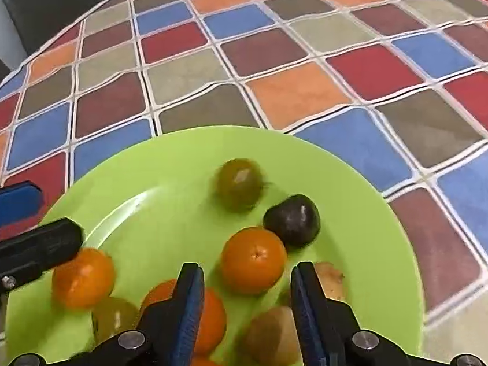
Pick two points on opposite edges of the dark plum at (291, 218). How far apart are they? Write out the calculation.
Actual size ≈ 2.5 cm
Edges: (277, 204), (313, 240)
Apparent size = √((313 − 277)² + (240 − 204)²) = 51 px
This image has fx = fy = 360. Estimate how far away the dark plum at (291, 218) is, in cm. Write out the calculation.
Distance = focal length × actual size ÷ apparent size = 360 × 2.5 ÷ 51 = 17.6 cm
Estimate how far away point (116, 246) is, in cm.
19.8
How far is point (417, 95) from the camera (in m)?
0.255
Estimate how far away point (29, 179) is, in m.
0.255
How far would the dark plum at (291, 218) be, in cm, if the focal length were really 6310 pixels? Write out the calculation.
Distance = focal length × actual size ÷ apparent size = 6310 × 2.5 ÷ 51 = 309.3 cm
